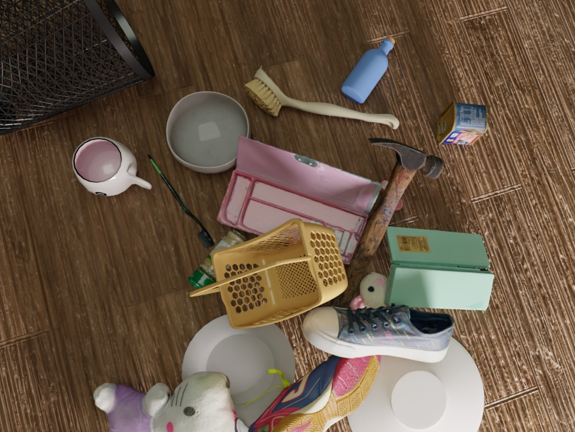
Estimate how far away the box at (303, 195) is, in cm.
88.1
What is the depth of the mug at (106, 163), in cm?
87.0
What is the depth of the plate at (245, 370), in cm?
86.3
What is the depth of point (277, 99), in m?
0.92
